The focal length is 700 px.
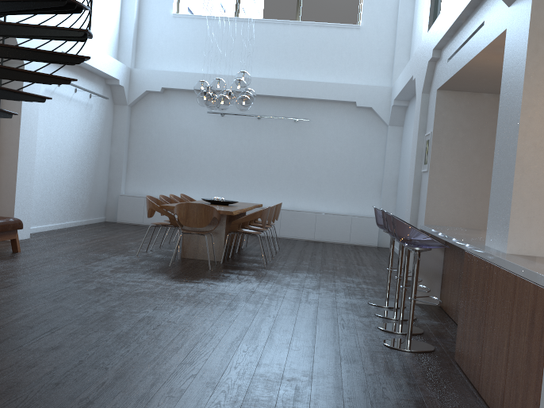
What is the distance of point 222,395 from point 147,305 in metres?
2.52

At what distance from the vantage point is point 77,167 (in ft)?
43.6

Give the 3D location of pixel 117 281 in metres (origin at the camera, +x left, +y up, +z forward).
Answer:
(1.62, -0.81, 7.35)

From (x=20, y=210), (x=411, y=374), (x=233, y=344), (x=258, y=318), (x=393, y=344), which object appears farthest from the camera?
(x=20, y=210)

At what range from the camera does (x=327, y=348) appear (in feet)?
16.9

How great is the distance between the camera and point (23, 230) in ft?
34.2

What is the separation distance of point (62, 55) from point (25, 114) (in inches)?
152

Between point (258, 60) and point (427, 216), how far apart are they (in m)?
7.44

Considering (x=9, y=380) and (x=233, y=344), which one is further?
(x=233, y=344)

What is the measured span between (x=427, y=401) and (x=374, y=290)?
434cm

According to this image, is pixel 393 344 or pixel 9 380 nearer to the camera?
pixel 9 380

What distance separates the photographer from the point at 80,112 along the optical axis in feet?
43.3

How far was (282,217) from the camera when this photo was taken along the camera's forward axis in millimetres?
14816

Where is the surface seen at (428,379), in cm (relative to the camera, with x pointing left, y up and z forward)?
(-101, -113, 456)

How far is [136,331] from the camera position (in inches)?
203

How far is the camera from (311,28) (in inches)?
596

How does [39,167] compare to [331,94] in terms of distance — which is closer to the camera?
[39,167]

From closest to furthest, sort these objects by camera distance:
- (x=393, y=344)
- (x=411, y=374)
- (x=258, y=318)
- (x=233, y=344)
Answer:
(x=411, y=374)
(x=233, y=344)
(x=393, y=344)
(x=258, y=318)

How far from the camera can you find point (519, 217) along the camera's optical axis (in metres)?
4.43

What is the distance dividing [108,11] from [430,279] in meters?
9.61

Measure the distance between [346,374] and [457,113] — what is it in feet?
17.2

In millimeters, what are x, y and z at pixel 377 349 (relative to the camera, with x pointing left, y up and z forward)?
(-791, -1089, 5272)

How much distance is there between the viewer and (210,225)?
985 centimetres
